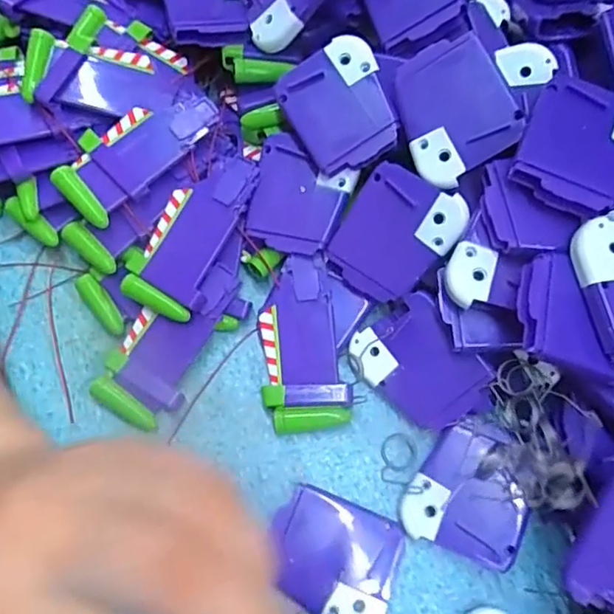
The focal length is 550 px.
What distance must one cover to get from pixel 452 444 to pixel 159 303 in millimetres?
160

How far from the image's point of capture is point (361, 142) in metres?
0.27

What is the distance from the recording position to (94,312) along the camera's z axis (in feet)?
0.98

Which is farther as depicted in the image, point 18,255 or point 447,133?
point 18,255

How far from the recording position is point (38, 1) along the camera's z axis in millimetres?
320

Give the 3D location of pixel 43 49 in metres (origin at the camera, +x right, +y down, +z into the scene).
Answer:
(-0.140, -0.136, 0.292)

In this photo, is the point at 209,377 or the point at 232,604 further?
the point at 209,377

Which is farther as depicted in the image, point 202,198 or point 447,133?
point 202,198

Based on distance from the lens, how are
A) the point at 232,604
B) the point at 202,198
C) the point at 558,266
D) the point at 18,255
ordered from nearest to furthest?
1. the point at 232,604
2. the point at 558,266
3. the point at 202,198
4. the point at 18,255

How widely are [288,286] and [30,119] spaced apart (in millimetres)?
167

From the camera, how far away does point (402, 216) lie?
26.8 cm

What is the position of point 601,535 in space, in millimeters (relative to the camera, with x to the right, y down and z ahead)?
(113, 88, 212)

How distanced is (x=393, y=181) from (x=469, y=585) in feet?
0.63

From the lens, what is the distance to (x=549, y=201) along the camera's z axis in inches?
9.18

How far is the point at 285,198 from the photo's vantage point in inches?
11.30

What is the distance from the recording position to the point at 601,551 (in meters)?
0.21

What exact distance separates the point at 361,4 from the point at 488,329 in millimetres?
187

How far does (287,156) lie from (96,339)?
14.2 cm

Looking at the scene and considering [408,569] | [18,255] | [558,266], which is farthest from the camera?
[18,255]

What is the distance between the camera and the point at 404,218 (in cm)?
26.8

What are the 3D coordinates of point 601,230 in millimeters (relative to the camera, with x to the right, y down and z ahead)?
(119, -31, 224)

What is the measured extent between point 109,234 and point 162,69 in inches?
3.95

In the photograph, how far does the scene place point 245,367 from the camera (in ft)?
0.96
